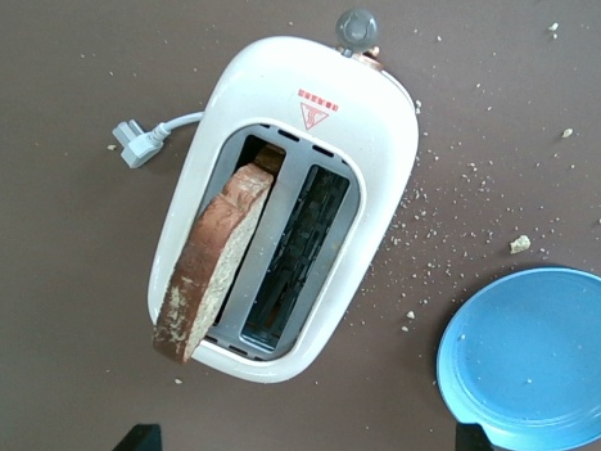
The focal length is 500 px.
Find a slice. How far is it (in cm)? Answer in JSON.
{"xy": [218, 239], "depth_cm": 24.0}
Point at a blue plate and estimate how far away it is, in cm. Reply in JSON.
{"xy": [547, 352], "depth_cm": 48.1}
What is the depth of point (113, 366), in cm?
53.9
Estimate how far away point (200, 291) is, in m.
0.24
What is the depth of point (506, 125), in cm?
42.5
